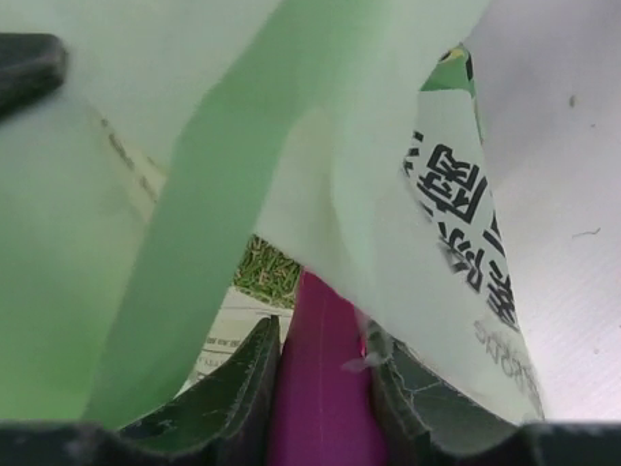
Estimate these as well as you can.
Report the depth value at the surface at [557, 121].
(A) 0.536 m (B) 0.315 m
(B) 0.315 m
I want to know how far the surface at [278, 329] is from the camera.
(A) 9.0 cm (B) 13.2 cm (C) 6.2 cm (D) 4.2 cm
(B) 13.2 cm
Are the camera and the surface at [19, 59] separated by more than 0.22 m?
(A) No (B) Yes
(A) No
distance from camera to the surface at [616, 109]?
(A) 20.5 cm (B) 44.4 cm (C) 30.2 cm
(C) 30.2 cm
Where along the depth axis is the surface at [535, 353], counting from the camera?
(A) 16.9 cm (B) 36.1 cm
(B) 36.1 cm
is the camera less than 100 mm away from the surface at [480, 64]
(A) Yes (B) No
(B) No
